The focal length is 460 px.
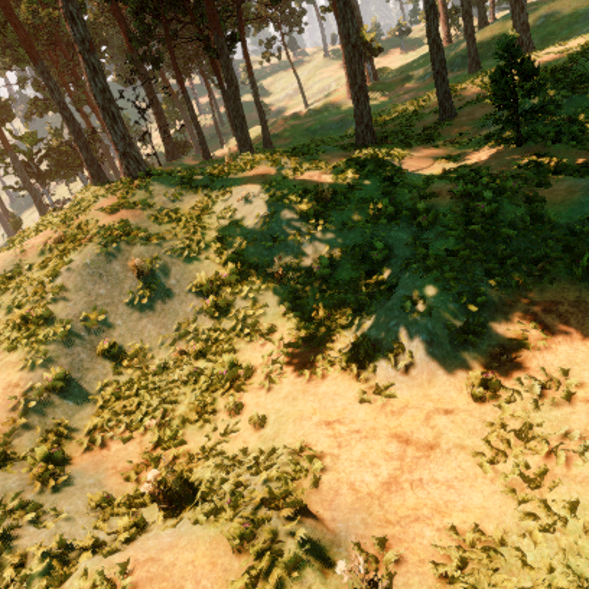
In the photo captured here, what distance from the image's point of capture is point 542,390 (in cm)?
788

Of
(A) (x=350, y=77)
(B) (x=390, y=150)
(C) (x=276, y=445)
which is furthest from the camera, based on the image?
(A) (x=350, y=77)

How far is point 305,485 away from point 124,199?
499 inches

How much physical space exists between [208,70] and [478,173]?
60378 mm

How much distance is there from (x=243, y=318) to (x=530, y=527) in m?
8.26

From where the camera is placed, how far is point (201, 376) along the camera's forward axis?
11.5 meters

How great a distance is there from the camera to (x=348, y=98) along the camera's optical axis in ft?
143

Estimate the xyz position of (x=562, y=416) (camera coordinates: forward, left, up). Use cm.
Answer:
(740, -409, -180)

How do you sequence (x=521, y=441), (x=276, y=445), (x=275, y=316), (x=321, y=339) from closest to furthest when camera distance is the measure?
(x=521, y=441), (x=276, y=445), (x=321, y=339), (x=275, y=316)

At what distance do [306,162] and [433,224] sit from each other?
886 centimetres

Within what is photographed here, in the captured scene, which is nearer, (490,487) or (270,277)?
(490,487)

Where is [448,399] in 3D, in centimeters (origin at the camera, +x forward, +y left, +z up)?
(841, -268, -177)

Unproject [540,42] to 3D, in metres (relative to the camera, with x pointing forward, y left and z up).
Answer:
(33.84, -19.12, 19.64)

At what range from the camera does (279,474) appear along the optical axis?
786cm

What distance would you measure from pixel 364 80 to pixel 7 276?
53.3 ft

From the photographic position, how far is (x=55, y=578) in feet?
22.7

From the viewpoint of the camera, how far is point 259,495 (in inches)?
283

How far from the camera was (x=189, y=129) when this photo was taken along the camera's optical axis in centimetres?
6695

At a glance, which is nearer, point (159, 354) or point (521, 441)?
point (521, 441)

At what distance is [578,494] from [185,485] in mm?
6033

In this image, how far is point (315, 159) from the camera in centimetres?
1909

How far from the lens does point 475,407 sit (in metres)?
8.05

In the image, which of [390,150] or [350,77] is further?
[350,77]
